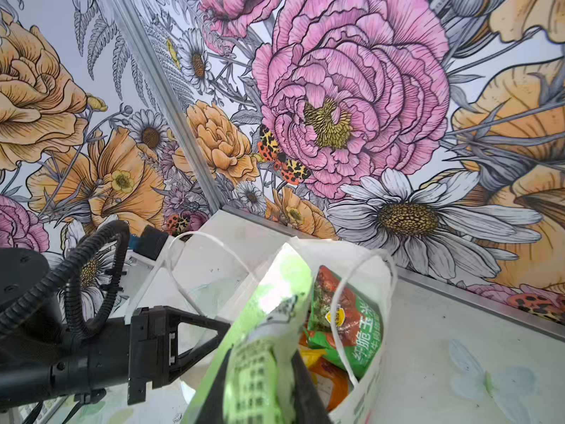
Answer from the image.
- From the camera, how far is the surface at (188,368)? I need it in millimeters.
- 221 millimeters
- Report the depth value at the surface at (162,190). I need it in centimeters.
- 73.3 centimeters
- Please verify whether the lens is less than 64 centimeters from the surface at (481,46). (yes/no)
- Yes
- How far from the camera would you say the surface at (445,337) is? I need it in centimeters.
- 43.4 centimeters
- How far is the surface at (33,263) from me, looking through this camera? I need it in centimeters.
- 15.7 centimeters
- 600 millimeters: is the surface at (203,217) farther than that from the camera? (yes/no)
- Yes
